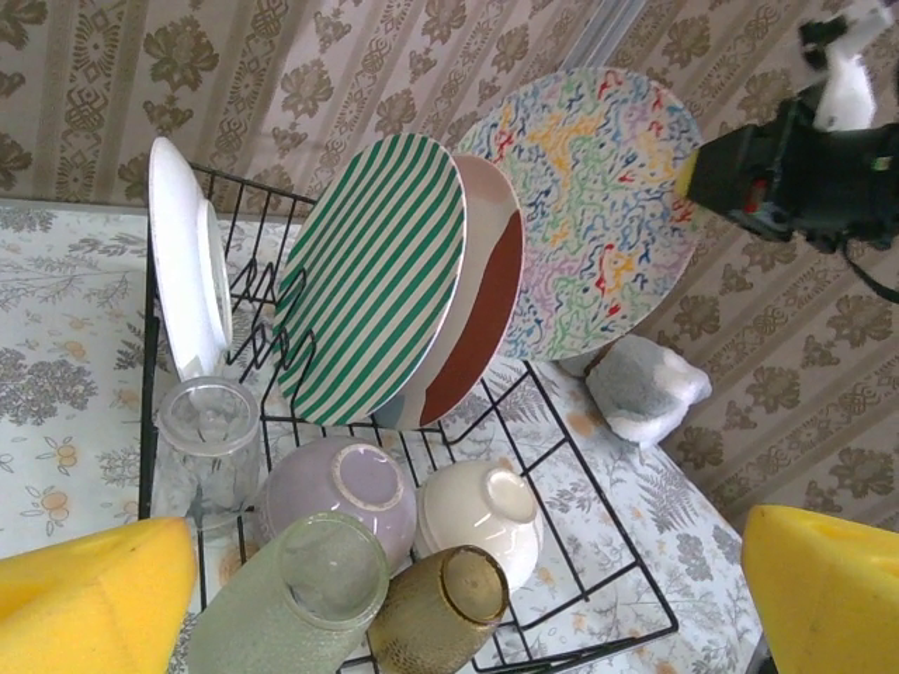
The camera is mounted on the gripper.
If I tell someone standing where the camera is to look left of the frosted tumbler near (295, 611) to find the amber cup, is that correct advice?
No.
Do you agree or disagree: the gripper isn't to the right of the frosted tumbler in the wrist camera image.
Disagree.
